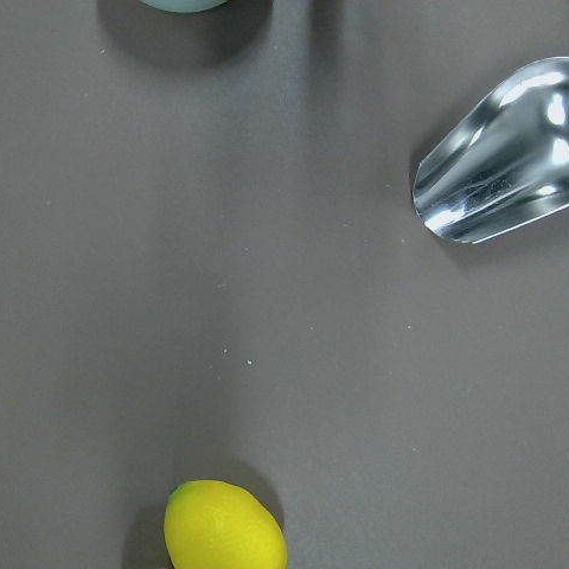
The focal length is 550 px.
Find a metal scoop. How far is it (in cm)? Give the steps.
Position in the image: (548, 139)
Opposite edges: (501, 84), (563, 208)
Size in pixels = sqrt((563 - 501)^2 + (208 - 84)^2) = 139 px
Actual size: about 9.6 cm
Distance = focal length * actual size / size in pixels = 550 * 9.6 / 139 = 38.0 cm
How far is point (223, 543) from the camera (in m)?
0.33
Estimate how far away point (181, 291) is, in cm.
40.4
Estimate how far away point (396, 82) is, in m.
0.41
